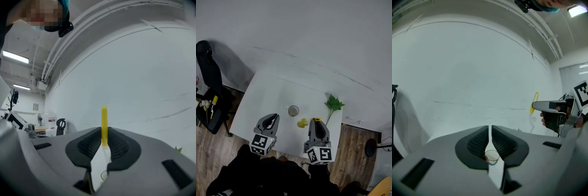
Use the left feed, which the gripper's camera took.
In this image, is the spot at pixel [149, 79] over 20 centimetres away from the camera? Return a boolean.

True

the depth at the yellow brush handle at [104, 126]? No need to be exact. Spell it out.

Ten centimetres.

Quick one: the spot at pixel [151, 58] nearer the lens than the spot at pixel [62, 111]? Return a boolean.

True

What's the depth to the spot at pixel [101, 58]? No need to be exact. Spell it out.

Seventy-three centimetres.

